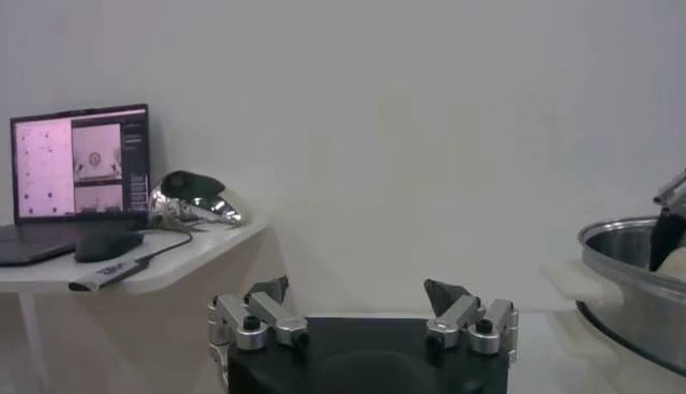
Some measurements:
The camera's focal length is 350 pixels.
Compare the depth of pixel (x=610, y=185) and pixel (x=51, y=161). Which is farther?
My answer is pixel (x=51, y=161).
Does pixel (x=178, y=349) lie beyond 50 cm of the camera?
Yes
Report the depth value at pixel (x=223, y=79). Roughly is fine.
73 cm or so.
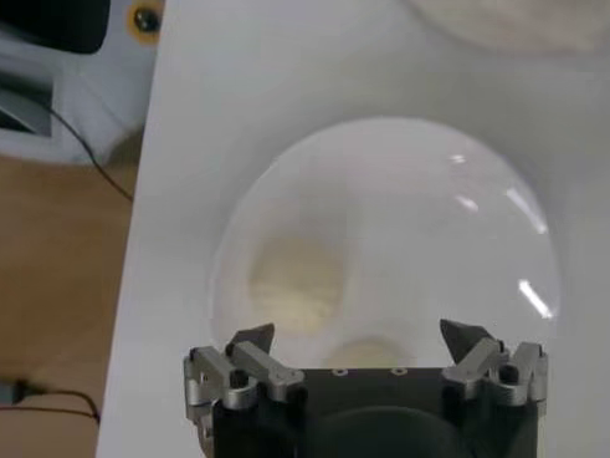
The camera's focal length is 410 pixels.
Compare the depth of pixel (x=196, y=132) and pixel (x=26, y=332). Which is farther?
My answer is pixel (x=26, y=332).
Does pixel (x=195, y=317) lie beyond 10 cm of the camera?
Yes
Report the depth value at pixel (x=398, y=310). Roughly is fine.
37 cm or so.
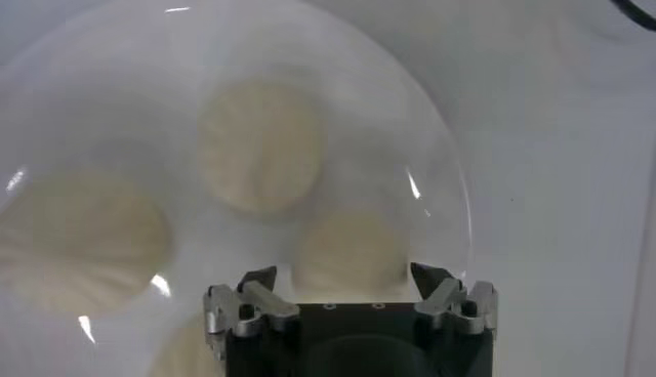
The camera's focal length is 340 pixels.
Does pixel (x=397, y=235) lie beyond 40 cm of the camera?
No
Report the depth value at pixel (x=371, y=194). Roughly is fine.
24 cm or so.
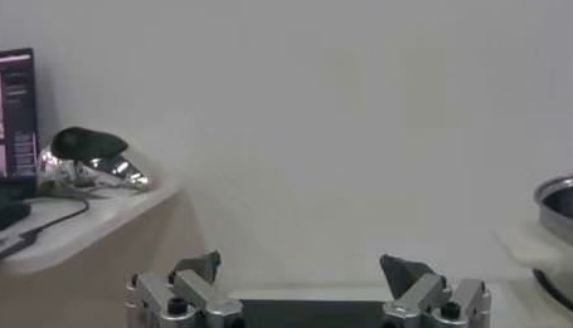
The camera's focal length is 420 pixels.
Does pixel (x=276, y=218) lie beyond 200 cm of the camera?
No
Report the depth value at pixel (x=369, y=224). Roughly is fine.
71 cm or so.
